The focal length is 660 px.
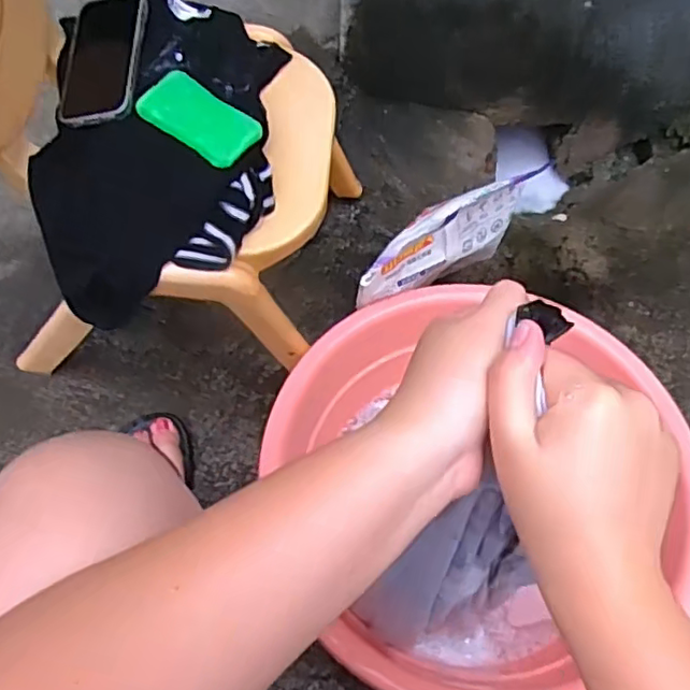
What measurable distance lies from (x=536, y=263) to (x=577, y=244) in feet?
0.262

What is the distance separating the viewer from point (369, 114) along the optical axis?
3.343ft

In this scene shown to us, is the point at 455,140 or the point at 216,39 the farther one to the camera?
the point at 455,140

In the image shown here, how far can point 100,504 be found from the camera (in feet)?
0.984

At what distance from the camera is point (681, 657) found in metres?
0.242

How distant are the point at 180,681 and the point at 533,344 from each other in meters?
0.191

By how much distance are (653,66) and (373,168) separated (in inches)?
18.02

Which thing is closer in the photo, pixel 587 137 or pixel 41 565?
pixel 41 565

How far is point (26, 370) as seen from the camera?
0.811 m

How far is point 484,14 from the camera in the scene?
91.5 cm

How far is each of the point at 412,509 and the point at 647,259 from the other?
828mm

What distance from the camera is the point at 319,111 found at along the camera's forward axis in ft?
2.156

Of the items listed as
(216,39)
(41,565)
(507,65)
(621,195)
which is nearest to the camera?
(41,565)

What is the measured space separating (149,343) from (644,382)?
603 millimetres

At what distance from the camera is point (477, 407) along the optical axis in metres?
0.286

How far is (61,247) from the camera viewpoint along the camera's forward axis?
61.8cm

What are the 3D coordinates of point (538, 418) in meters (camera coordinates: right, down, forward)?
(0.083, 0.031, 0.276)

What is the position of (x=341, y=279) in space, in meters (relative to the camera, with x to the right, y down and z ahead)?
(-0.005, -0.093, 0.935)

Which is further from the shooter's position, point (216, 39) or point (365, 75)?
point (365, 75)

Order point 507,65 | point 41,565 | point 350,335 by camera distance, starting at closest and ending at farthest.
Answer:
point 41,565, point 350,335, point 507,65

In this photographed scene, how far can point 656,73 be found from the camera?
3.237 feet

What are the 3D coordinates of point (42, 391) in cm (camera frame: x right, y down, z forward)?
(-36.7, 5.7, 81.9)

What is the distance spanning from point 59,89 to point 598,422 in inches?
23.49
